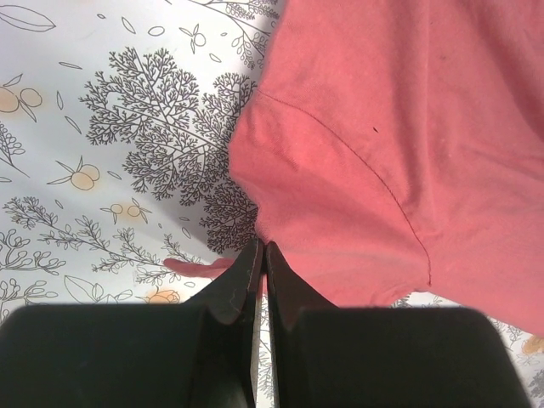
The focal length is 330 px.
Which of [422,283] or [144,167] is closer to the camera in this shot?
[144,167]

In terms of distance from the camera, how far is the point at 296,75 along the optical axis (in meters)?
0.18

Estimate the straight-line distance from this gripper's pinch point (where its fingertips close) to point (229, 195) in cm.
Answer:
6.0

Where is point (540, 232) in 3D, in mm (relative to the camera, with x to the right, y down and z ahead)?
(249, 23, 298)

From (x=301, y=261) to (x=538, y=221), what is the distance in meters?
0.23

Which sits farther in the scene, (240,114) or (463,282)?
(463,282)

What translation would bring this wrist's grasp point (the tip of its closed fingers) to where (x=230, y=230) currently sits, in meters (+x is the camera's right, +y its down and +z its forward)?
(-0.020, -0.003, 0.061)

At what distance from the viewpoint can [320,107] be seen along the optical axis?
0.19 metres

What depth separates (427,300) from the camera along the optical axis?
0.30 m

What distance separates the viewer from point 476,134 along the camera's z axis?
0.23 meters

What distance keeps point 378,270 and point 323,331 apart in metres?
0.24

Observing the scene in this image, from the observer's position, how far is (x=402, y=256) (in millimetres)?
249

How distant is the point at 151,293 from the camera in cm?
21.3

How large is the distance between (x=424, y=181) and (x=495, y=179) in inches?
2.81

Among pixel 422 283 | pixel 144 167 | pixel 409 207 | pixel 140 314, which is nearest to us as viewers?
pixel 140 314

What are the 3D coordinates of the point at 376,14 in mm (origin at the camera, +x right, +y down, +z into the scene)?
(60, -103, 177)

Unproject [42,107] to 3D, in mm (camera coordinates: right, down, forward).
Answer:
(-103, -46, 153)

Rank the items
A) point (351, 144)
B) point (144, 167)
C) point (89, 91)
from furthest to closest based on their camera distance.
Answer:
point (351, 144), point (144, 167), point (89, 91)

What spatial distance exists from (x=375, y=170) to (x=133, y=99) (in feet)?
0.50

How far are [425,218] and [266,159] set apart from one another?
13.4 cm

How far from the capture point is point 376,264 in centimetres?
24.8

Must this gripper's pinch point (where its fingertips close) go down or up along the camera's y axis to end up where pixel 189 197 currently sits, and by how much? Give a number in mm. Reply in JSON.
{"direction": "up", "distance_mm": 23}

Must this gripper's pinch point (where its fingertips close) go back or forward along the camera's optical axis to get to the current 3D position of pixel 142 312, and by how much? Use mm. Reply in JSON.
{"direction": "back", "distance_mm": 117}

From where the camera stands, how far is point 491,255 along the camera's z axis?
0.968 feet

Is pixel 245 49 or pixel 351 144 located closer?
pixel 245 49

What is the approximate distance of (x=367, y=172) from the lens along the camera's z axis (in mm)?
221

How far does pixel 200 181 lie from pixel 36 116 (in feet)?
0.27
